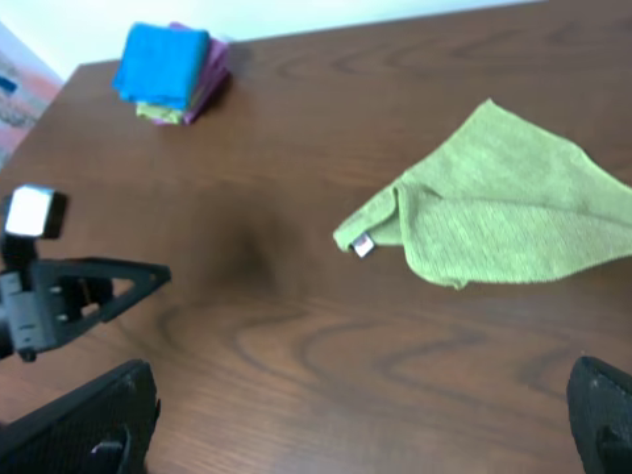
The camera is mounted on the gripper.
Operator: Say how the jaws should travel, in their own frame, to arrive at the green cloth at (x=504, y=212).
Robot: 156 mm right; 95 mm down; 352 mm forward
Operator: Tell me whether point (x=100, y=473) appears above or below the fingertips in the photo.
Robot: below
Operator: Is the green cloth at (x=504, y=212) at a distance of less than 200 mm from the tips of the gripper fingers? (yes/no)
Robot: no
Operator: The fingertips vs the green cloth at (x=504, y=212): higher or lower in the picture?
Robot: lower
